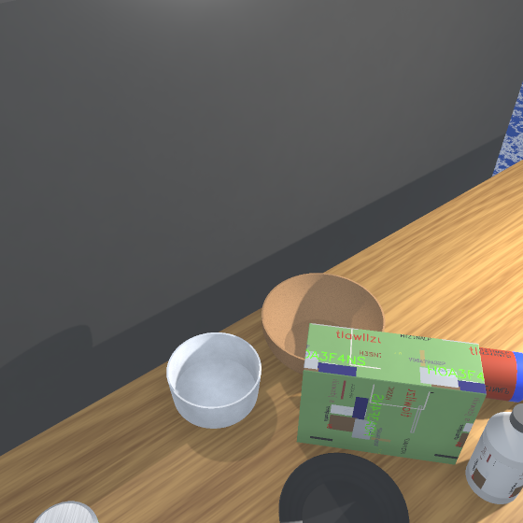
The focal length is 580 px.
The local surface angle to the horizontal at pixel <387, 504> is 31°.
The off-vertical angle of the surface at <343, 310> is 40°.
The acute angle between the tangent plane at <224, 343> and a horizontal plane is 85°.
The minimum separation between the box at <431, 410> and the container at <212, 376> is 2.2 in.
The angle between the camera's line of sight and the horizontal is 42°.
